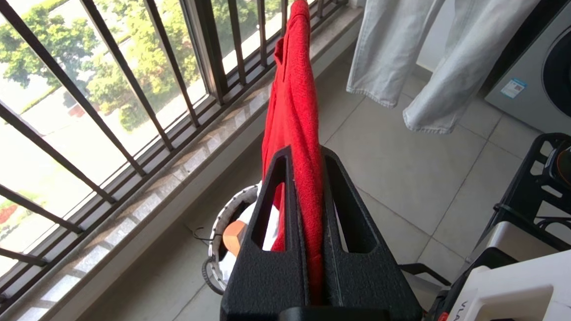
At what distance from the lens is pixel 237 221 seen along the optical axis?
95.5 cm

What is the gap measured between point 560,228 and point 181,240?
1117 mm

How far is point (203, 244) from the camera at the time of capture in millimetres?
1228

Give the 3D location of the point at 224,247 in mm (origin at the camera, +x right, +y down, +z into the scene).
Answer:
(-174, 257, 941)

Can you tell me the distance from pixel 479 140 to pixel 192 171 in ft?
4.139

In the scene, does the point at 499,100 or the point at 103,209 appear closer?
the point at 103,209

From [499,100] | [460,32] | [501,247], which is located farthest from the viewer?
[499,100]

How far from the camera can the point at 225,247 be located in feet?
3.079

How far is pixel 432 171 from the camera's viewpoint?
1.410 metres

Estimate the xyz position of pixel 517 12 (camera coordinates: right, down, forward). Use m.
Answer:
(0.447, -0.284, 0.640)

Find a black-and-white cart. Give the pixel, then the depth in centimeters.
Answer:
[528,283], 32.0 centimeters

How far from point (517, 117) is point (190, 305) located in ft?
5.336

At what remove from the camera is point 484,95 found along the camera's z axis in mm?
1593

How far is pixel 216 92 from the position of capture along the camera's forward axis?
3.762ft

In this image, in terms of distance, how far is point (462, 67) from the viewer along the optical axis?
0.783m

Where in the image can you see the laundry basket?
(221,224)

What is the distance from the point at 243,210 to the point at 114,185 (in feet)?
1.387

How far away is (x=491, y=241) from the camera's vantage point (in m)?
0.469

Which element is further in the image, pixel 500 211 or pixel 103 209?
pixel 103 209

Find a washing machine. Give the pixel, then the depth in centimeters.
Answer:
[553, 60], 125.3 centimeters
